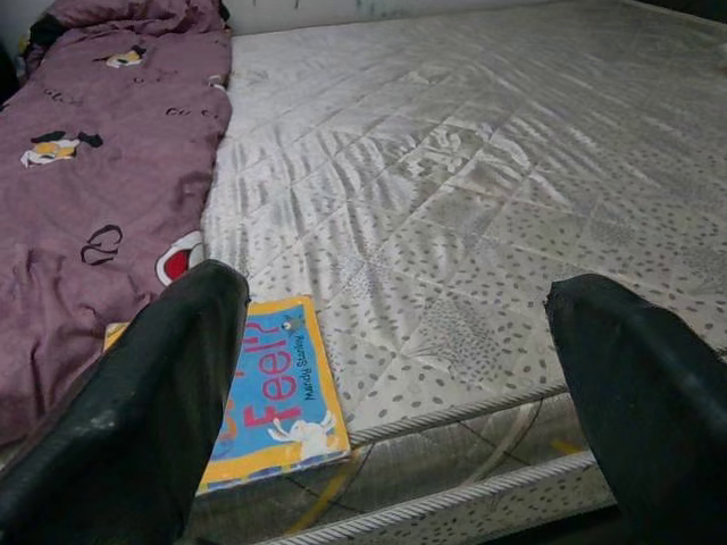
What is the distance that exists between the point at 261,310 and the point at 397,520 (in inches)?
8.68

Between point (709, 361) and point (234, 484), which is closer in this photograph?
point (709, 361)

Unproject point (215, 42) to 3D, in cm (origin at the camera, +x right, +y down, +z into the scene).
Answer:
(-39.5, -58.9, 119.8)

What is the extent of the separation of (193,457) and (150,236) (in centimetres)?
50.6

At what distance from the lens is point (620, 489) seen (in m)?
0.077

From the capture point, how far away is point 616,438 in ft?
0.255

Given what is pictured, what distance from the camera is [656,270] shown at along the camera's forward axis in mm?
497

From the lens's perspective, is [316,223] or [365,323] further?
[316,223]

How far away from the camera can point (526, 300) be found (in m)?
0.471

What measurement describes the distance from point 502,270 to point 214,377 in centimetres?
46.3

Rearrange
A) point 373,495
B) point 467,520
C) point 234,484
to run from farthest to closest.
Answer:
point 467,520 → point 373,495 → point 234,484

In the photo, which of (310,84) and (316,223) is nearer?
(316,223)

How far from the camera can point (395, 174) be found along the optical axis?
2.247 ft

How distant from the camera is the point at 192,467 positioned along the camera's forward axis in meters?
0.072

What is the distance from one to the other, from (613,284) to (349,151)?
0.692 m

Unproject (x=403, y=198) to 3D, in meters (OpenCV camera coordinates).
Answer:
(0.052, -0.095, 0.634)

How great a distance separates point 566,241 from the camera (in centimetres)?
54.4

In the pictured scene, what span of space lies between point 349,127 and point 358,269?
0.392 metres

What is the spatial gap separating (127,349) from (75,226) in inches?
23.73

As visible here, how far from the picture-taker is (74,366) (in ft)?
1.275

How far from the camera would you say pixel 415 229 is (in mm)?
575

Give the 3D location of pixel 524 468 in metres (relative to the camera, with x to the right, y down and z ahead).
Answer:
(0.136, 0.173, 0.396)

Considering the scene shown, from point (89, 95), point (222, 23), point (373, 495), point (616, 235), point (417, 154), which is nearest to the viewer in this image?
point (373, 495)
